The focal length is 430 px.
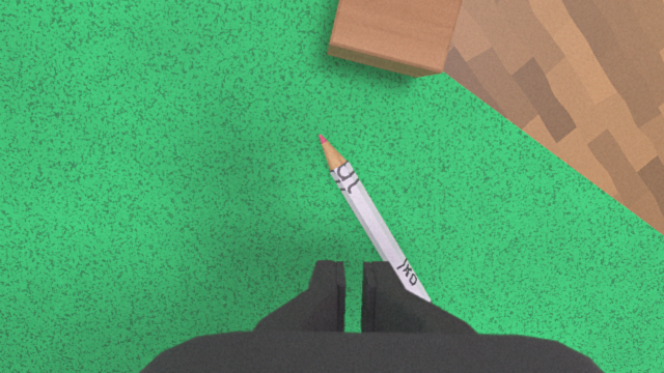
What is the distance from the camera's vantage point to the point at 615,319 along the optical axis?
0.235 metres

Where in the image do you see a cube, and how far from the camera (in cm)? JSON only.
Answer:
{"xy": [395, 33], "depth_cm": 15.8}

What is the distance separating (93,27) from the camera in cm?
19.5

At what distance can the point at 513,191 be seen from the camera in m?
0.218

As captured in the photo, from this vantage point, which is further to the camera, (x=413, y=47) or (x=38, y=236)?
(x=38, y=236)

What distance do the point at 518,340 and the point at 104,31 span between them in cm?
20.8

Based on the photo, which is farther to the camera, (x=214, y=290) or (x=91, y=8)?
(x=214, y=290)

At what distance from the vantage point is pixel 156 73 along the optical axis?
0.200 metres

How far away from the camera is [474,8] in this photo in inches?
7.84

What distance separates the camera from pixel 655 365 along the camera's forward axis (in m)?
0.242

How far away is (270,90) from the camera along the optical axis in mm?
204

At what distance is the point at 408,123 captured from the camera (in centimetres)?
20.9

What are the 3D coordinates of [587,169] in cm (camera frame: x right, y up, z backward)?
(13.1, 0.9, -21.7)

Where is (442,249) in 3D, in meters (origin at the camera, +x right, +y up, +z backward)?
(0.058, -0.033, -0.223)

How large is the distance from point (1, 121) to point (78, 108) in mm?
37

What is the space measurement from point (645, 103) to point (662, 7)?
44mm

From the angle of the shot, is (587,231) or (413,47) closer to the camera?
(413,47)

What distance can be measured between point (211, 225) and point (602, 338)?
0.223 m

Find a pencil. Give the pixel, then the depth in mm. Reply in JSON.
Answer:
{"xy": [370, 218], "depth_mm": 208}
